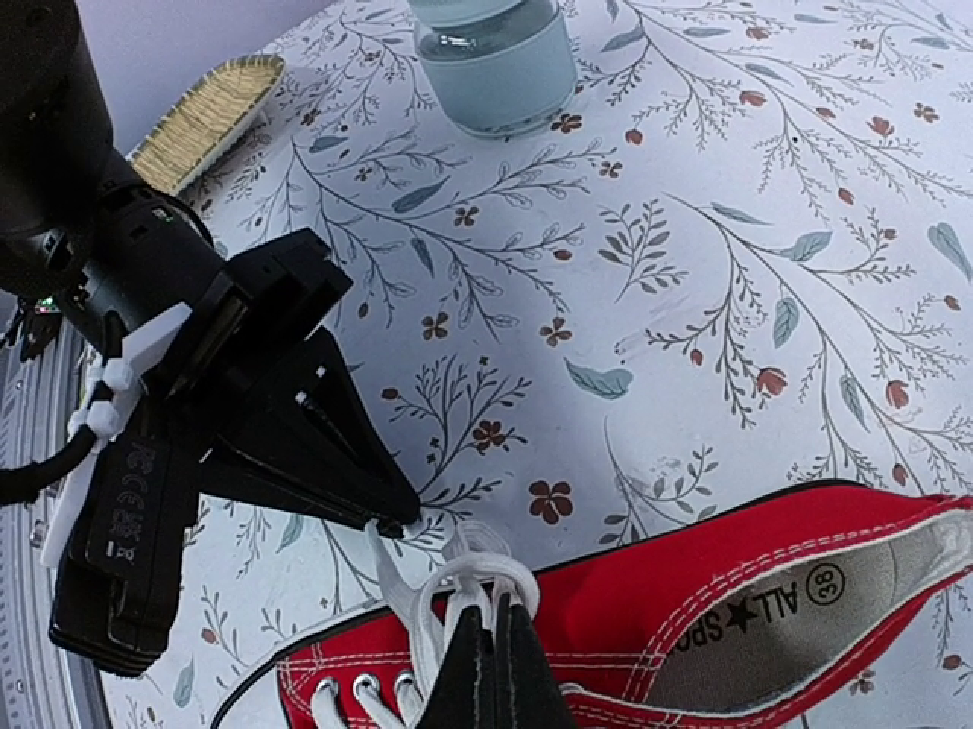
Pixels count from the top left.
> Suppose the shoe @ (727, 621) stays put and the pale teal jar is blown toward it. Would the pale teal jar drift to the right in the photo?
yes
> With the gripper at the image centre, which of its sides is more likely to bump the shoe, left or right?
right
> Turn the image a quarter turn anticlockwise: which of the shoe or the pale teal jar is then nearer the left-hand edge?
the pale teal jar
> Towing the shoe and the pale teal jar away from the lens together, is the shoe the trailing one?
yes
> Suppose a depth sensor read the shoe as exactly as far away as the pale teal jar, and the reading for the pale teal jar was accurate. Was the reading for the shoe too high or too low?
too high
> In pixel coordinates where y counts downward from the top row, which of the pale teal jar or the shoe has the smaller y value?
the pale teal jar
